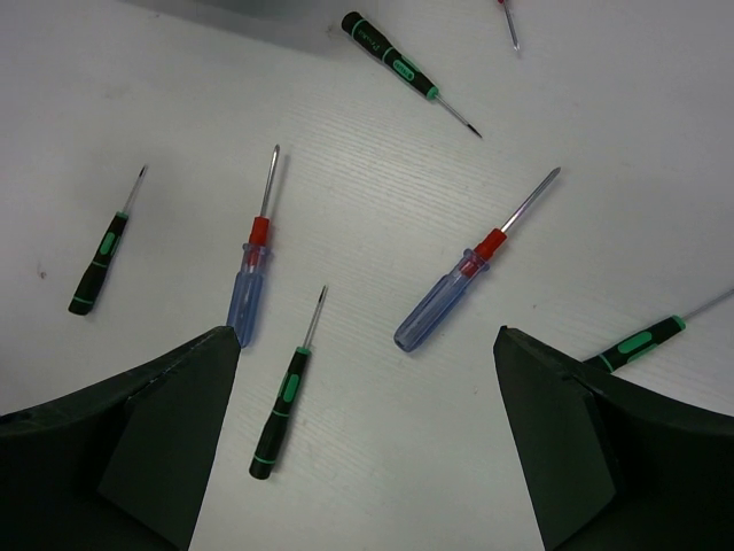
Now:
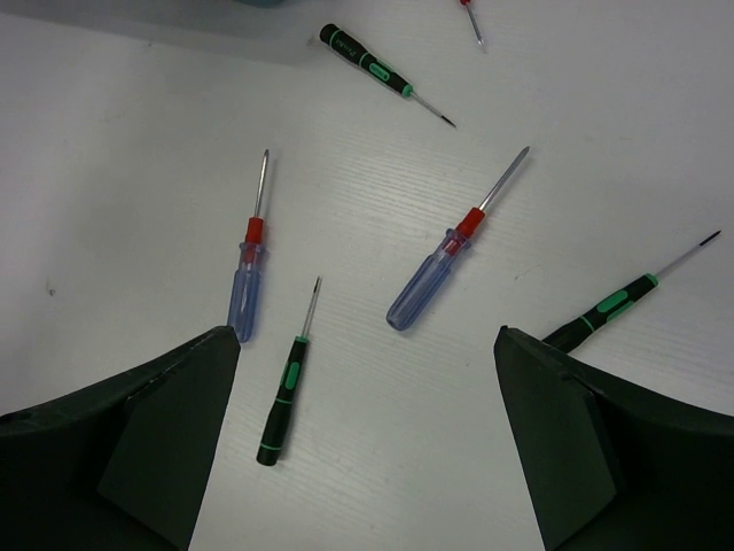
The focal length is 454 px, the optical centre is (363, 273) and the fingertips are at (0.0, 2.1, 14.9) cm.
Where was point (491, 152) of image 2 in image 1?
[518, 168]
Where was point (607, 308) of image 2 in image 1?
[628, 349]
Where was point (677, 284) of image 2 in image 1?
[705, 329]
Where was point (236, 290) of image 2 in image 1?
[237, 293]
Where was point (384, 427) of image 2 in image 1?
[384, 449]
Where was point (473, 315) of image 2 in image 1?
[485, 341]
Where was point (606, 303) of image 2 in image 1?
[628, 344]
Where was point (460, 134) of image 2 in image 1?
[486, 146]
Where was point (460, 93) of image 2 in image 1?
[489, 101]
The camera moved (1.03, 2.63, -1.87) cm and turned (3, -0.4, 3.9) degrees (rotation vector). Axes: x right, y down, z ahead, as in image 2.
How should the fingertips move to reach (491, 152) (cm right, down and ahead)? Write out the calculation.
In image 1: (518, 168)
Lens distortion: small
With the camera's turn undone = (518, 168) rotated by (-3, 0.4, -3.9) degrees = (513, 182)
Disparity in y = 182 − 152 = 30 px
Pixels from centre = 182 − 273 = -91 px
Depth = (focal length × move down − pixels from centre × move ahead) ÷ disparity = (454 × 2.63 − (-91) × (-1.87)) ÷ 30 = (1194.02 − 170.17) ÷ 30 = 1023.85 ÷ 30 = 34.1 cm
Right of the camera ≈ 9.7 cm
Down from the camera ≈ -9.2 cm
Offset = (right, down, depth) − fingertips = (9.7, -9.2, 34.1) − (0.0, 2.1, 14.9) = (9.7, -11.3, 19.2) cm
Between the fingers? no
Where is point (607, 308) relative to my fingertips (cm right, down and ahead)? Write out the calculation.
In image 1: (628, 349)
Lens distortion: small
With the camera's turn undone = (628, 349) rotated by (-3, 0.4, -3.9) degrees = (640, 355)
Disparity in y = 355 − 308 = 47 px
Pixels from centre = 355 − 273 = 82 px
Depth = (focal length × move down − pixels from centre × move ahead) ÷ disparity = (454 × 2.63 − 82 × (-1.87)) ÷ 47 = (1194.02 − (-153.34)) ÷ 47 = 1347.36 ÷ 47 = 28.7 cm
Right of the camera ≈ 15.6 cm
Down from the camera ≈ 2.2 cm
Offset = (right, down, depth) − fingertips = (15.6, 2.2, 28.7) − (0.0, 2.1, 14.9) = (15.6, 0.1, 13.8) cm
Between the fingers? no
